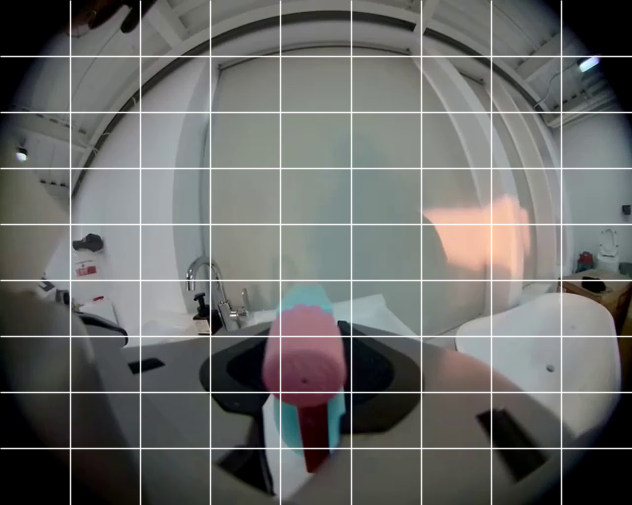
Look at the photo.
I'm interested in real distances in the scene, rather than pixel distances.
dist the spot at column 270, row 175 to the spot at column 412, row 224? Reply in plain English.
Around 68.3 cm, point to point.

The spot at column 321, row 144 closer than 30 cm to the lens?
Nope

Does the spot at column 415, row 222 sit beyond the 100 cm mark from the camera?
Nope

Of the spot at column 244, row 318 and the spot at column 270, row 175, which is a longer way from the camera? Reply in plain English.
It's the spot at column 270, row 175.

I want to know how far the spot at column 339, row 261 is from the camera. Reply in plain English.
Approximately 61.2 cm.

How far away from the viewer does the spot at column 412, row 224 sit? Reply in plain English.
Roughly 61.2 cm from the viewpoint.

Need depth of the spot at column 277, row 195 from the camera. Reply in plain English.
I'd say 61.1 cm.

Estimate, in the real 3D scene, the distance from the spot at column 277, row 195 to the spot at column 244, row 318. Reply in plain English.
About 49.2 cm, straight-line.

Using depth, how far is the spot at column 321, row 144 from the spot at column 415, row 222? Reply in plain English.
My estimate is 56.6 cm.

